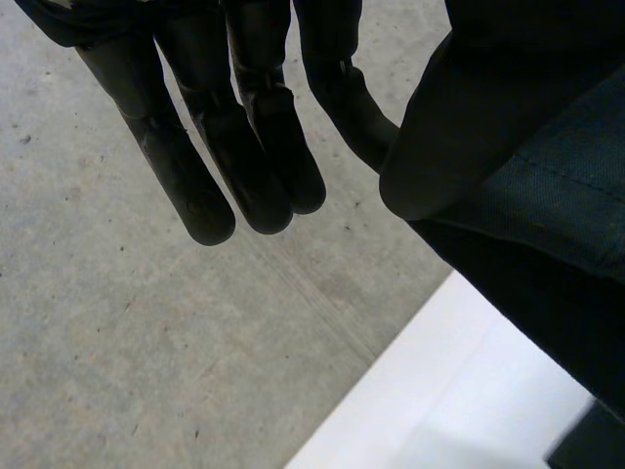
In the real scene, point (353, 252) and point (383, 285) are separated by 6.2 centimeters, point to point.
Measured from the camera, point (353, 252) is 52.9 centimeters away.
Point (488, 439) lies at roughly 24.3 centimeters from the camera.
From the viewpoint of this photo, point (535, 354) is 27.5 centimeters away.
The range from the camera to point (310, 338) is 48.6 centimeters.
